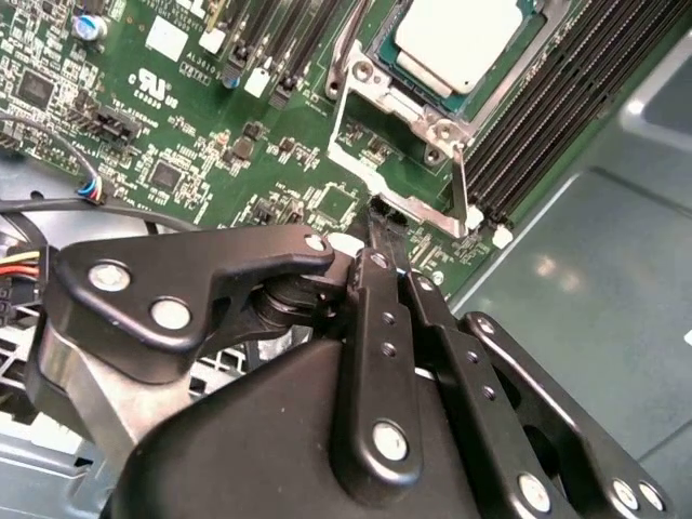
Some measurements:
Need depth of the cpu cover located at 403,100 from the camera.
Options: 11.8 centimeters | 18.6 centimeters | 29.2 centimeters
18.6 centimeters
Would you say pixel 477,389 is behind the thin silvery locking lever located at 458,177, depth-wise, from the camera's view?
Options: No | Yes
No
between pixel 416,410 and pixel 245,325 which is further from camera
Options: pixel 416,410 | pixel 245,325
pixel 245,325
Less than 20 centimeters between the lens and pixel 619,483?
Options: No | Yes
Yes
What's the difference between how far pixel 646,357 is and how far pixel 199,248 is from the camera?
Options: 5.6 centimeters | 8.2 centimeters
5.6 centimeters
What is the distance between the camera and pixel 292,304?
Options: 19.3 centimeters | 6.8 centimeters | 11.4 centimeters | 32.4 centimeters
11.4 centimeters
